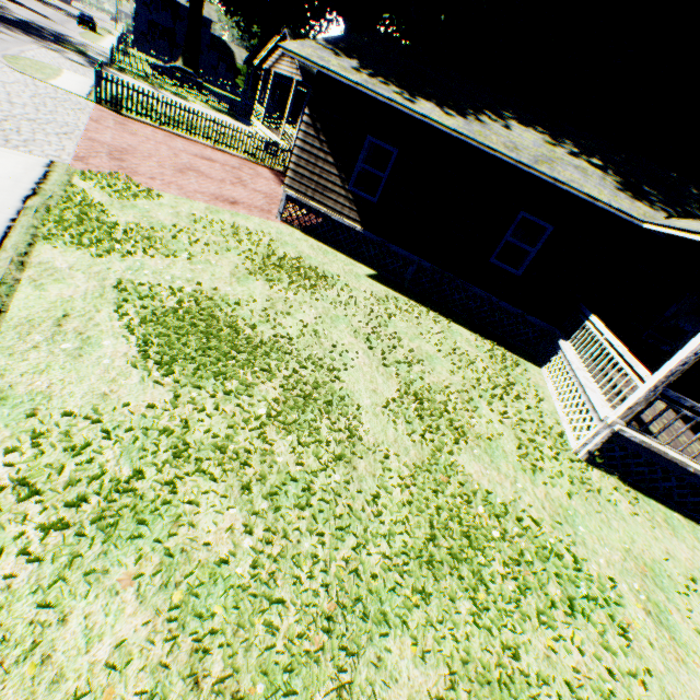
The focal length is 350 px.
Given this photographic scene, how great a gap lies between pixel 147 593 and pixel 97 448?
1.46m

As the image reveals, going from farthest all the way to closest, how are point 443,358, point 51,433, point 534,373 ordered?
point 534,373, point 443,358, point 51,433

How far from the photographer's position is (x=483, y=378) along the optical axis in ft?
28.2

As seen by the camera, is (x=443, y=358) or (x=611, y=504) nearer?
(x=611, y=504)

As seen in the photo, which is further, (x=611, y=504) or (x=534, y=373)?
(x=534, y=373)

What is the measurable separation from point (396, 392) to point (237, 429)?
314 cm

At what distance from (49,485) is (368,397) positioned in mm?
4244

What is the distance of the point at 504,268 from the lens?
35.4 feet

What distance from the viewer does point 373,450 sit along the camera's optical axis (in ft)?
16.9

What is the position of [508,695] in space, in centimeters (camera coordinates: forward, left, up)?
(326, -147, -321)

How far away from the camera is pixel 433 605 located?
366 cm

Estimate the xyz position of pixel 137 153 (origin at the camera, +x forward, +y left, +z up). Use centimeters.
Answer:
(1202, 731, 674)

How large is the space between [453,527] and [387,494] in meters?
0.98

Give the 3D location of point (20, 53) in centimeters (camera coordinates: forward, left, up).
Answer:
(1758, 1656, 1491)

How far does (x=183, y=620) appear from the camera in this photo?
2.77m

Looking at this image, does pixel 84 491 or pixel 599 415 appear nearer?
pixel 84 491

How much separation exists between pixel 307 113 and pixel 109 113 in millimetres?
10528

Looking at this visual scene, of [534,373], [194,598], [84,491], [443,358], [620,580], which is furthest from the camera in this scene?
[534,373]

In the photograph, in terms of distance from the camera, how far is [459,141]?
9805mm

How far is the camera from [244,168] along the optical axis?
16781 millimetres

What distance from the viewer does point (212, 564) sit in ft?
10.3

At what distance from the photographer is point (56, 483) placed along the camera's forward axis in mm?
3104

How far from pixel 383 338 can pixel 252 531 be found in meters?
5.44
